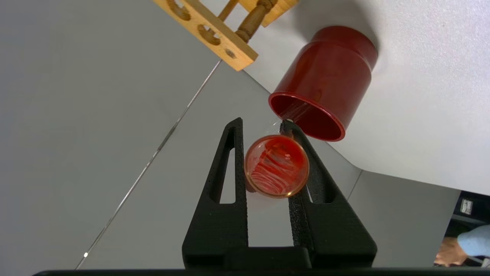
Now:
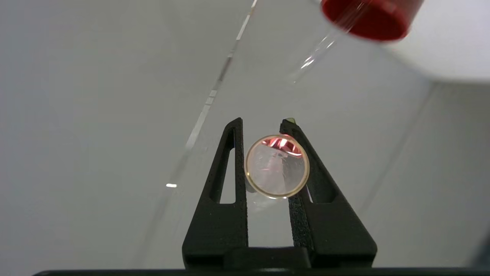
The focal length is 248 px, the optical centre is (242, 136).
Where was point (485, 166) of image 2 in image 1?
[402, 250]
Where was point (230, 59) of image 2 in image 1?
[175, 128]
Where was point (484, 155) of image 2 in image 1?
[400, 239]
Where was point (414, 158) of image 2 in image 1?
hidden
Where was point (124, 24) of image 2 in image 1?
[61, 76]
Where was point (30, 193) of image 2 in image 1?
out of view
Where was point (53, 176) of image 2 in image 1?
out of view
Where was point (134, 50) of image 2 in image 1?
[66, 104]
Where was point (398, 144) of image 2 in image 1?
hidden
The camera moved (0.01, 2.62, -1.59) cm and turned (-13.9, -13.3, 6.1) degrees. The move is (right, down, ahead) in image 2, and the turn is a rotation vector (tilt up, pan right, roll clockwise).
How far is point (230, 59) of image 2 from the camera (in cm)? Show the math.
In image 1: (175, 128)
Lens distortion: small
Corrected for the turn = (175, 128) rotated by (13.9, 13.3, -6.1) degrees = (229, 72)
Disparity in y = 72 - 59 = 13 px
Pixels from centre = 72 - 136 = -64 px
Depth = (focal length × move down - pixels from centre × move ahead) / disparity = (248 × 2.62 - (-64) × (-1.59)) / 13 = (649.76 - 101.76) / 13 = 548 / 13 = 42.2 cm
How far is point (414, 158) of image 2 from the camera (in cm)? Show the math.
In image 1: hidden, so can't triangulate
Depth by eye ≈ 56.1 cm
